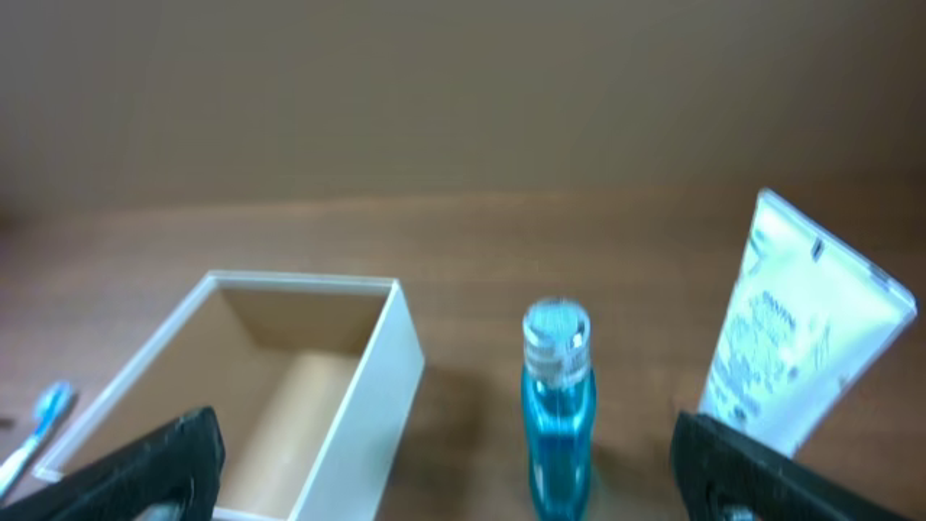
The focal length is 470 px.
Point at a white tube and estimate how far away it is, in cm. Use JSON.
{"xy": [821, 310], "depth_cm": 18.8}
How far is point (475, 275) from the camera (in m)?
0.517
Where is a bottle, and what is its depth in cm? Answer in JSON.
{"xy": [557, 377], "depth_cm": 22.1}
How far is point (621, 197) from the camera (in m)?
0.584
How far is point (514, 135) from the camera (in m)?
0.581
